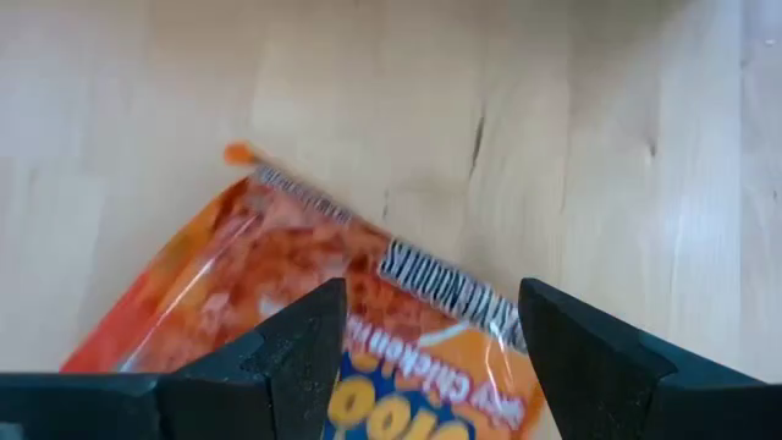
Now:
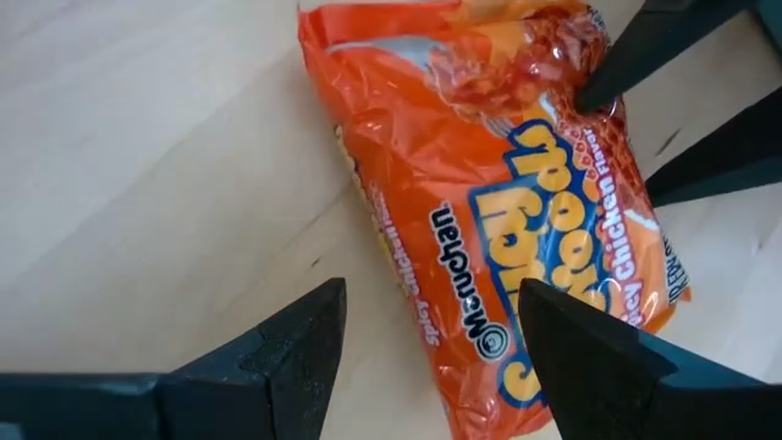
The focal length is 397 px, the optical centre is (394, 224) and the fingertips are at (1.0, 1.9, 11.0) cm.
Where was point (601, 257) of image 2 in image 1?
[425, 400]
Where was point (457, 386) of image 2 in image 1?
out of view
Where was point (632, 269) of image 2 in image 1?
[466, 380]
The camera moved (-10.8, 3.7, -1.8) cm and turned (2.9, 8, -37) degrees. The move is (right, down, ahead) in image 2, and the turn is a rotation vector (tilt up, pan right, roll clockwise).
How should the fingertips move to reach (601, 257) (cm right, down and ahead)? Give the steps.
Match in image 1: (425, 400)
Lens distortion: small
Corrected for the turn = (425, 400) rotated by (-2.9, -8, 37) degrees = (250, 392)
Disparity in x = 250 - 601 = -351 px
Pixels from centre = 250 - 394 = -144 px
Depth = (focal length * move right - pixels from centre * move ahead) / disparity = (397 * (-10.8) - (-144) * (-1.8)) / (-351) = (-4287.6 - 259.2) / (-351) = -4546.8 / (-351) = 13.0 cm
Right of the camera = (x - centre x) * depth / focal length = (601 - 394) * 13.0 / 397 = 6.8 cm
Down from the camera = (y - centre y) * depth / focal length = (257 - 224) * 13.0 / 397 = 1.1 cm
From the fingertips = (right, down, depth) - fingertips = (6.8, 1.1, 13.0) - (1.0, 1.9, 11.0) = (5.8, -0.8, 2.0) cm
Is that point where the fingertips would close? no
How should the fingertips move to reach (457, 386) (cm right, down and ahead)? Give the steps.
Match in image 1: out of view, so can't triangulate
Depth ~ 12.3 cm
Right of the camera = (x - centre x) * depth / focal length = (457 - 394) * 12.3 / 397 = 2.0 cm
Down from the camera = (y - centre y) * depth / focal length = (386 - 224) * 12.3 / 397 = 5.0 cm
From the fingertips = (right, down, depth) - fingertips = (2.0, 5.0, 12.3) - (1.0, 1.9, 11.0) = (1.0, 3.1, 1.3) cm
Is that point where the fingertips would close? no
